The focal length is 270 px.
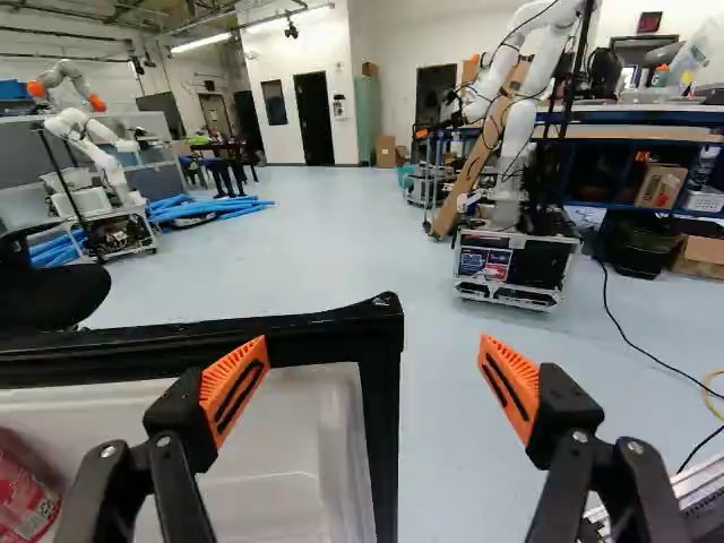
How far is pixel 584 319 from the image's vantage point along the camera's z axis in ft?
4.669

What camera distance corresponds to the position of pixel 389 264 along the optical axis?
207.2 centimetres

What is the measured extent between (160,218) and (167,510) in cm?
367.8

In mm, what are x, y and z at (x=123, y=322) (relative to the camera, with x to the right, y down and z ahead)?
(-1417, 231, 1521)

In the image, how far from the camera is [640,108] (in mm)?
1500

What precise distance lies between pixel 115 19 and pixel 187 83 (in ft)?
5.228

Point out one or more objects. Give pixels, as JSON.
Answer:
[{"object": "red can", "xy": [25, 492]}]

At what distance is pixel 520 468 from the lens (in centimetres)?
79.8

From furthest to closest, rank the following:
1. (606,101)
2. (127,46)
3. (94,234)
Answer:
(127,46), (94,234), (606,101)

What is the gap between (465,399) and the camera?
1.015m

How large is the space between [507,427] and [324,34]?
303.72 inches

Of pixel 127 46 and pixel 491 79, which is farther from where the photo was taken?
pixel 127 46

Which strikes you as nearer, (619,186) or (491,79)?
(491,79)

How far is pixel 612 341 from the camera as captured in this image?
1.275 meters

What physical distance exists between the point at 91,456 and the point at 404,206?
3640 millimetres

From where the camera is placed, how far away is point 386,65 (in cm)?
617.3

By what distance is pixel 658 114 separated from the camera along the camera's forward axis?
149.2 cm

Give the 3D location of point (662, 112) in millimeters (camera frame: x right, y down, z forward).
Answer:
(1662, -975, 1476)
